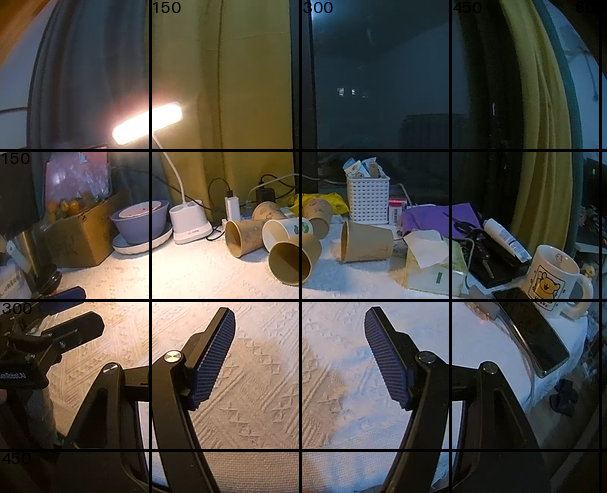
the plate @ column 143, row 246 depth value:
46 cm.
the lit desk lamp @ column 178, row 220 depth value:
53 cm.
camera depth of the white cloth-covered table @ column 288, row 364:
23 cm.
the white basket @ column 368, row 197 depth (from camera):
53 cm.
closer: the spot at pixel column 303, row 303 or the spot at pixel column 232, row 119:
The spot at pixel column 303, row 303.
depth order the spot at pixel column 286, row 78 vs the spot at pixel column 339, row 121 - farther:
The spot at pixel column 339, row 121.
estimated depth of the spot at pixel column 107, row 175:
47 cm.
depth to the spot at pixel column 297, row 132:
58 cm.
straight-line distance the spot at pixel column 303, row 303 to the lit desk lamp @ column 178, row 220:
41 cm.
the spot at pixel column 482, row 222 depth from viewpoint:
43 cm.
